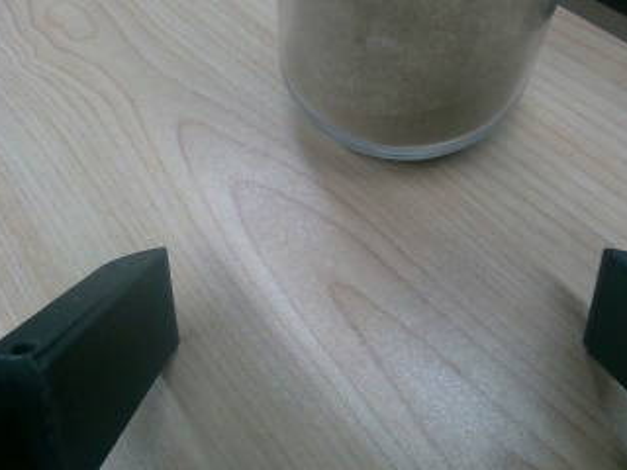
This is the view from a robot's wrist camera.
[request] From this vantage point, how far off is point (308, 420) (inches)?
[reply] 3.5 in
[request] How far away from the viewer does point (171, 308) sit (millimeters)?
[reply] 85 mm
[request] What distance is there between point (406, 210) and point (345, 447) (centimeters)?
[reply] 5.7 cm
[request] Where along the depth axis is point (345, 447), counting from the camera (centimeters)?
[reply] 8.5 cm
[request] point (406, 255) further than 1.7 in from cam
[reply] yes
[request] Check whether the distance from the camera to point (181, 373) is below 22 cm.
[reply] yes
